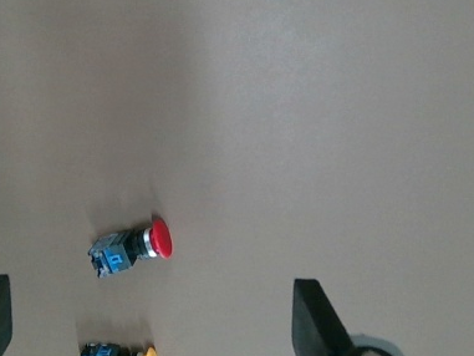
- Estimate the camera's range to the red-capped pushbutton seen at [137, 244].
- 47.9 cm.
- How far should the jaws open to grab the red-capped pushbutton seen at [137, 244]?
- 3.5 cm.
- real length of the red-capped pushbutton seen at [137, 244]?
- 8.3 cm.
